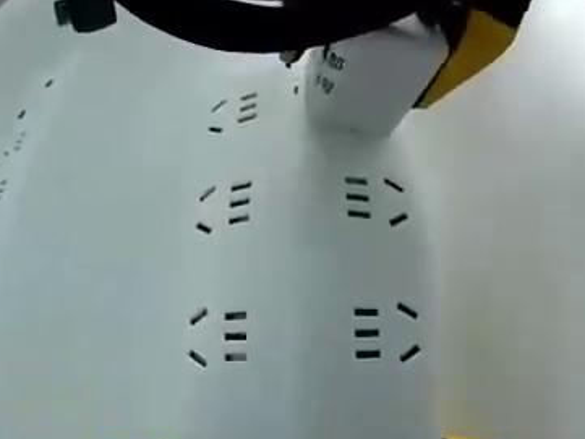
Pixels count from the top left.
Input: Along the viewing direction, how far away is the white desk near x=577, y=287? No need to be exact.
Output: 12cm
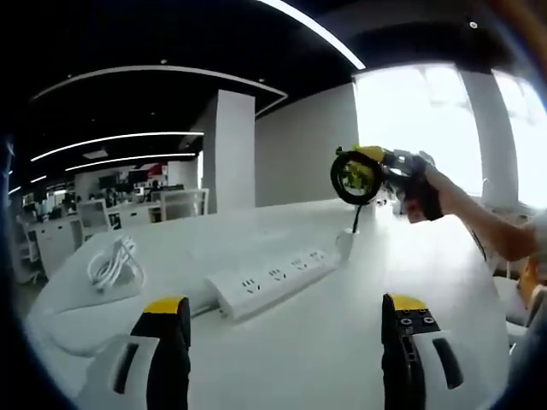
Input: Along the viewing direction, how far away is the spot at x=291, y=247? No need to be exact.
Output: 40cm
